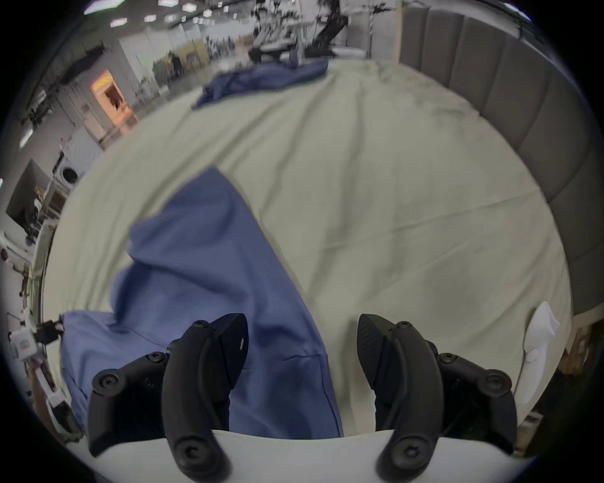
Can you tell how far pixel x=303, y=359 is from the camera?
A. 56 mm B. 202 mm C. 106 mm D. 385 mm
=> C.
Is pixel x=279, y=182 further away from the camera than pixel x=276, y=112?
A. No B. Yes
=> A.
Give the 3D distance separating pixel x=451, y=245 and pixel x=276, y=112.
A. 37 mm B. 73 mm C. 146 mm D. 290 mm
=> D.
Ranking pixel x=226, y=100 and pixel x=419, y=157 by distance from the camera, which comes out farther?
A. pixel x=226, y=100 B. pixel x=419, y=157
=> A.
